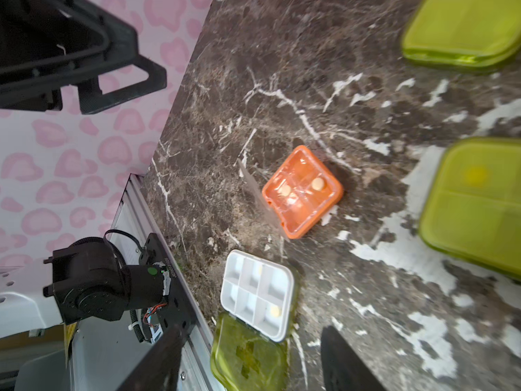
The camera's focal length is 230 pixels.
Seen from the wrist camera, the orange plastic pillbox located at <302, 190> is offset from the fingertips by 0.052 m right.
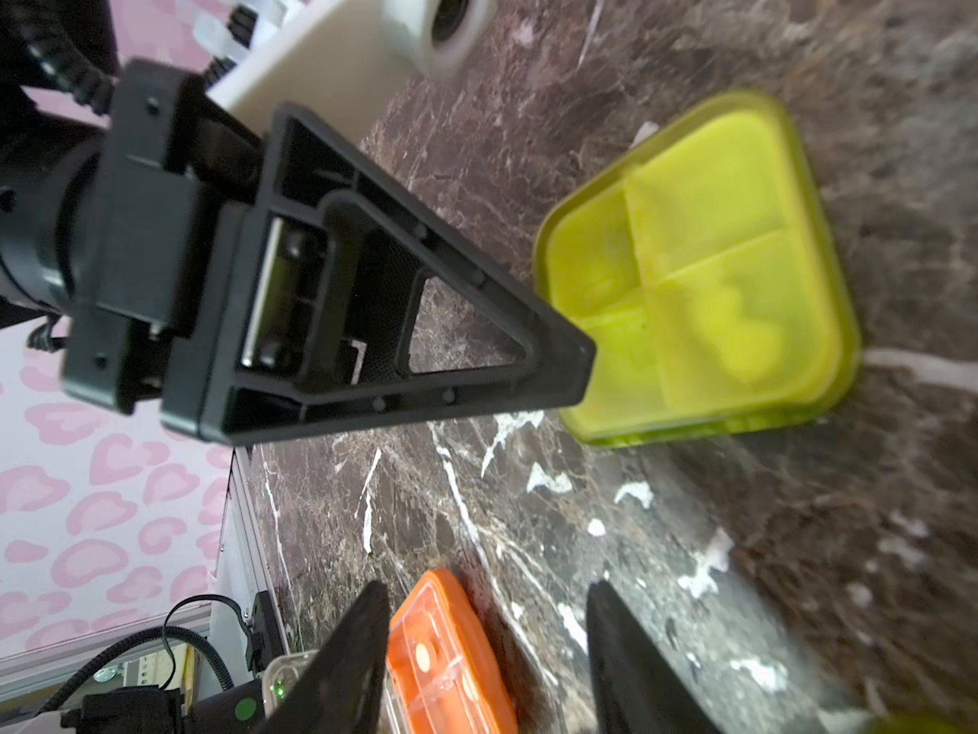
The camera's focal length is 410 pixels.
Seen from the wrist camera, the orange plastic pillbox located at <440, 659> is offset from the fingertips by 0.019 m left.
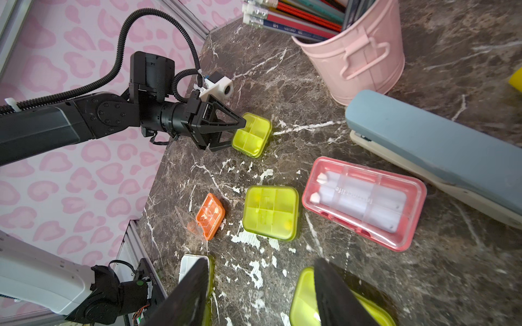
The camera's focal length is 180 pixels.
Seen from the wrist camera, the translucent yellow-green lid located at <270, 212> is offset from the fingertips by 0.016 m right.
